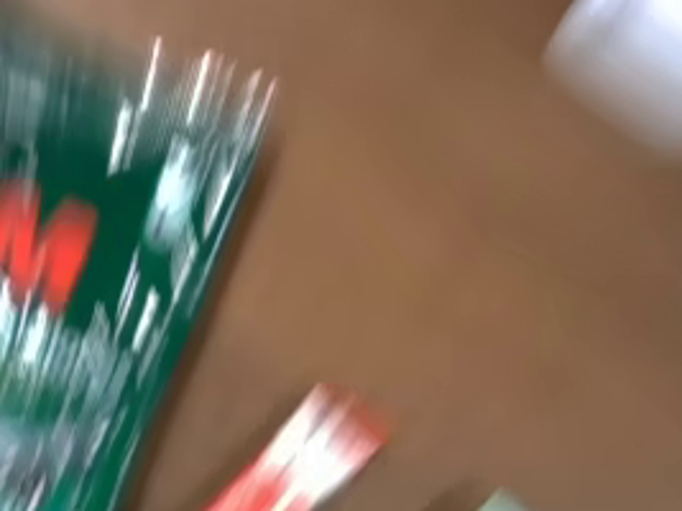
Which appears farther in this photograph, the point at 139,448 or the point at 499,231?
the point at 499,231

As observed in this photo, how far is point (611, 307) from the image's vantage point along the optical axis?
352mm

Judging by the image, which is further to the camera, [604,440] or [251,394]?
[604,440]

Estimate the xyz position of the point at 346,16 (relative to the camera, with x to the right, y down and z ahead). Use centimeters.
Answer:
(0.2, -9.8, 34.1)

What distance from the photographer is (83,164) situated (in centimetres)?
29.1

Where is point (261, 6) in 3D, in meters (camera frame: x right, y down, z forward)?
(-0.032, -0.099, 0.332)

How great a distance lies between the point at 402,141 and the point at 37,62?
0.468 feet

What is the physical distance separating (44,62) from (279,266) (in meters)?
0.114

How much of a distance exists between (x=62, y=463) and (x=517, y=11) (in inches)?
10.19

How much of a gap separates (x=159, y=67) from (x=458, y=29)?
126 millimetres

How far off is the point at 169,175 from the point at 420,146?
0.104 m

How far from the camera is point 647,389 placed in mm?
351

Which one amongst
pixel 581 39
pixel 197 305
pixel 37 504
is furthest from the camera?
pixel 581 39

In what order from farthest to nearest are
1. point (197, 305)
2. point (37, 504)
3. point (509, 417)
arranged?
point (509, 417) → point (197, 305) → point (37, 504)

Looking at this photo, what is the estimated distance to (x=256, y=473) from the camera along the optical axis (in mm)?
295

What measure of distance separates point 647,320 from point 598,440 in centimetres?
5.6

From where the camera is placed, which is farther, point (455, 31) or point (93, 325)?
point (455, 31)

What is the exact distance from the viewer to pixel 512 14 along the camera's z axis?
36.1cm

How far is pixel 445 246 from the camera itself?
0.337 meters

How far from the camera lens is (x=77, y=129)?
11.56 inches

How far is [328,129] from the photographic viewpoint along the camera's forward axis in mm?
332

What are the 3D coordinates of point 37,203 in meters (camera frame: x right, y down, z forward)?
(-0.105, -0.018, 0.284)

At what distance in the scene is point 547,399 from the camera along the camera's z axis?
1.110 feet
